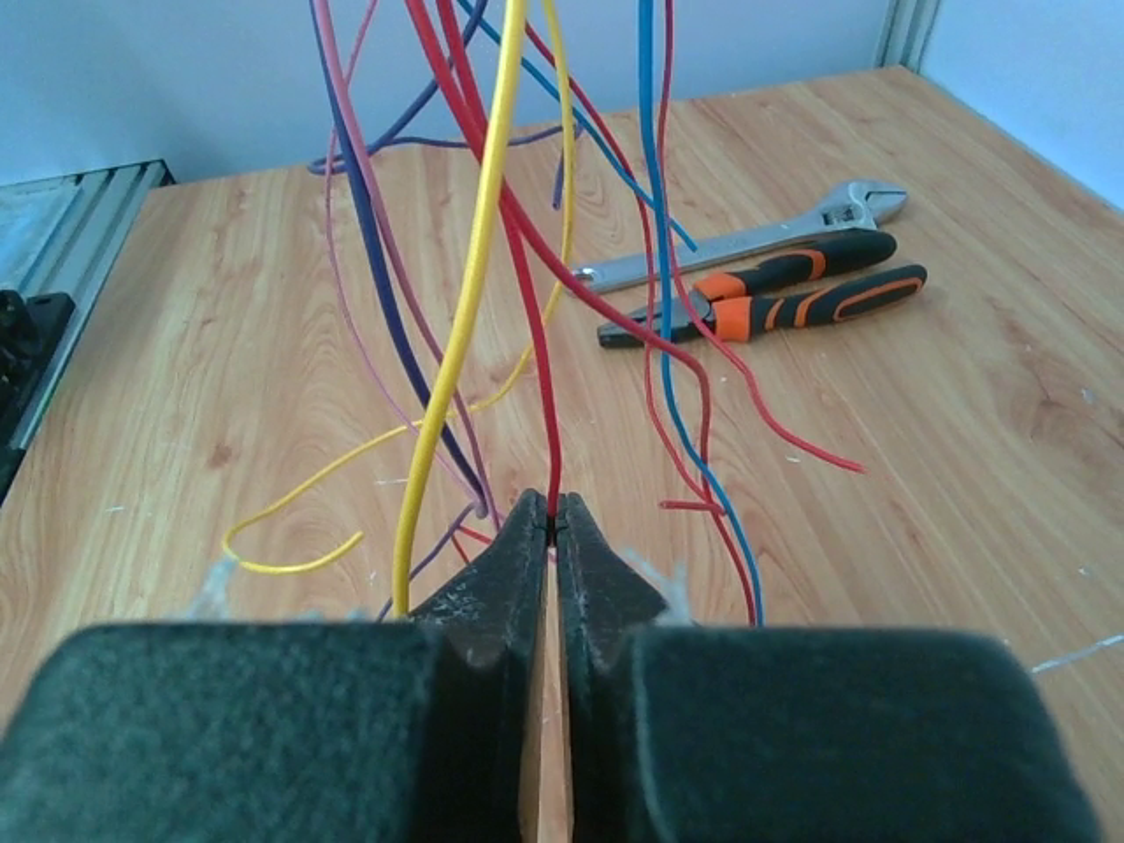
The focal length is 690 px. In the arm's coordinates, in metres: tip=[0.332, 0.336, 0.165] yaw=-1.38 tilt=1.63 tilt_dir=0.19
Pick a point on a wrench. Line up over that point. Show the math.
Wrench: at (864, 202)
Spot straight below the gripper: (563, 743)
Gap right in the image ≈ 0.206 m
Gap up in the image ≈ 0.336 m
Image right, in the arm's axes = (cos(yaw), sin(yaw)) = (cos(-1.38), sin(-1.38)) = (0.190, -0.982)
Image up, in the arm's axes = (-sin(yaw), cos(yaw)) = (0.982, 0.190)
Move = gap right × image right + gap up × image up = 0.206 × (0.190, -0.982) + 0.336 × (0.982, 0.190) = (0.369, -0.138) m
New position = tip + move = (0.332, 0.336) + (0.369, -0.138) = (0.701, 0.198) m
Length of the move = √(0.369² + (-0.138)²) = 0.394 m
Lined up before moving (within 0.02 m)? 0.394 ≥ 0.02, so no
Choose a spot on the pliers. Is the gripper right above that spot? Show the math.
Pliers: at (727, 299)
Spot straight below the gripper: (563, 743)
Gap right in the image ≈ 0.098 m
Gap up in the image ≈ 0.237 m
Image right, in the arm's axes = (cos(yaw), sin(yaw)) = (cos(-1.38), sin(-1.38)) = (0.190, -0.982)
Image up, in the arm's axes = (-sin(yaw), cos(yaw)) = (0.982, 0.190)
Move = gap right × image right + gap up × image up = 0.098 × (0.190, -0.982) + 0.237 × (0.982, 0.190) = (0.251, -0.051) m
New position = tip + move = (0.332, 0.336) + (0.251, -0.051) = (0.583, 0.285) m
Length of the move = √(0.251² + (-0.051)²) = 0.256 m
Lined up (within 0.02 m)? 0.256 ≥ 0.02, so no
